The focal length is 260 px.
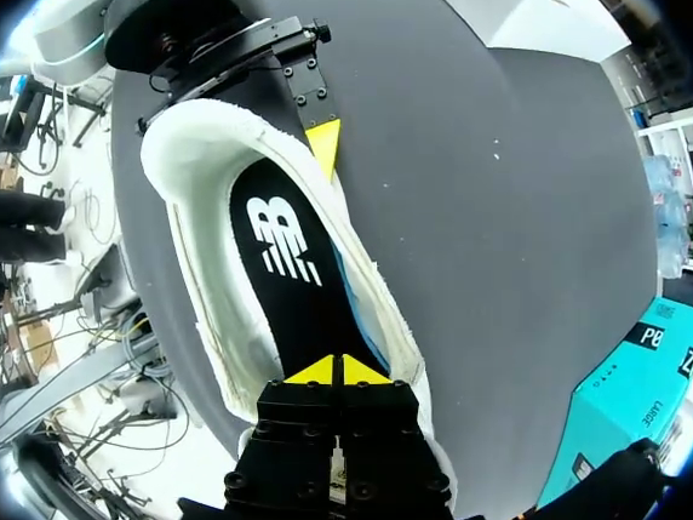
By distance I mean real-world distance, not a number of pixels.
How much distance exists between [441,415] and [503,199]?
0.649ft

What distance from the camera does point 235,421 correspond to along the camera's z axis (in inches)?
7.84

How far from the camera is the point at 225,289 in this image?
0.416 feet

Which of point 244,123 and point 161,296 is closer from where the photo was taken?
point 244,123

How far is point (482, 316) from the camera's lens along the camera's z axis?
18.6 centimetres

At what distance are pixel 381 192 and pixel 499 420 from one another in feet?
0.846

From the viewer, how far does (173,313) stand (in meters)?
0.191

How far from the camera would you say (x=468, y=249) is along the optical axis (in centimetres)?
18.1

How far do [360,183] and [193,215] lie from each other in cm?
11.6

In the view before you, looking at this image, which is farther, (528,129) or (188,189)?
(528,129)

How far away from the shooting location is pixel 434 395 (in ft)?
0.633

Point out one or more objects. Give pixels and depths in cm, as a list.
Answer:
- black insole (284, 258): 13.6 cm

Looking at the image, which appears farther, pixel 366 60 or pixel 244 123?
pixel 366 60

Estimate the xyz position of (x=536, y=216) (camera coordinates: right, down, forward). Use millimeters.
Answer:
(166, -39, 177)

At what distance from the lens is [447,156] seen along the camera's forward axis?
0.175m

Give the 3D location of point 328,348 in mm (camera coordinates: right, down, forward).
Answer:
(-10, 51, 142)

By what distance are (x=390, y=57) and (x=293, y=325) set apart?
0.735 feet

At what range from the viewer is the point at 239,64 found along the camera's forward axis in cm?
11.3
